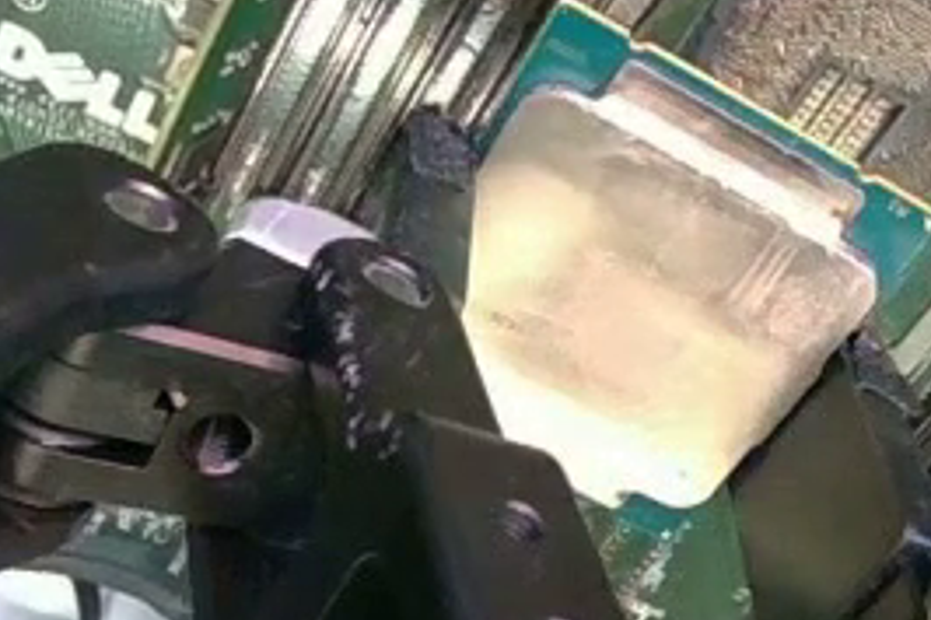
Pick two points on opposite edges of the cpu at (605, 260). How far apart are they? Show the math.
Actual size: about 4.2 cm
Edges: (472, 182), (810, 381)
Apparent size = sqrt((810 - 472)^2 + (381 - 182)^2) = 392 px
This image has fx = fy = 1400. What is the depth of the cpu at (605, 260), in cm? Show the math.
Distance from the camera = focal length * actual size / apparent size = 1400 * 4.2 / 392 = 15.0 cm
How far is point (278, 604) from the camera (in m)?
0.10
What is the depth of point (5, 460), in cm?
9.7
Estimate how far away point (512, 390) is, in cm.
15.0
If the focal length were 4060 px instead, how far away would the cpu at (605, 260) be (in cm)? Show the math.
Distance from the camera = focal length * actual size / apparent size = 4060 * 4.2 / 392 = 43.5 cm
